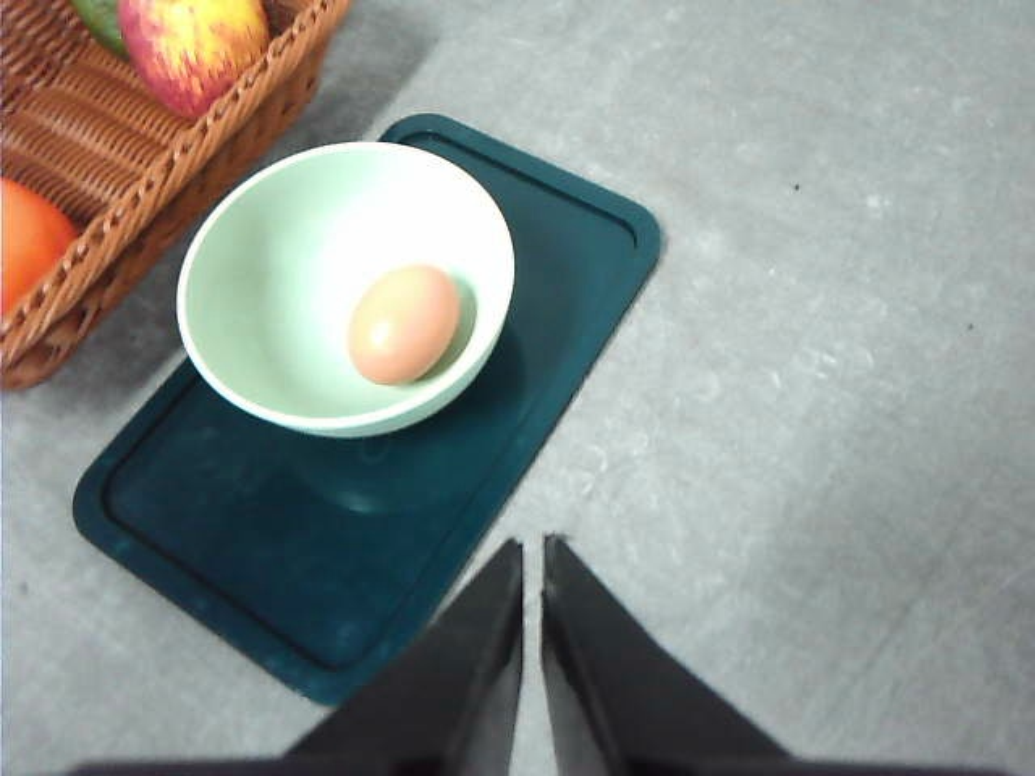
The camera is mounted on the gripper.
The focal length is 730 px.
Between the bowl @ x=282, y=262 and the pinkish-tan egg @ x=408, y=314, the tinier object in reality is the pinkish-tan egg.
The horizontal direction the basket @ x=120, y=160 must move in the image to reach the tray @ x=314, y=548 is right.
Horizontal move in the image needed to bring the orange @ x=38, y=233 to the pinkish-tan egg: right.
Horizontally in the image, the pinkish-tan egg is, relative to the green fruit @ x=105, y=33, to the right.
If the green fruit @ x=105, y=33 were picked up and set down at the bowl @ x=282, y=262, it would have traveled across the image to the right.
the on-screen vertical direction for getting the tray @ x=314, y=548 to the pinkish-tan egg is up
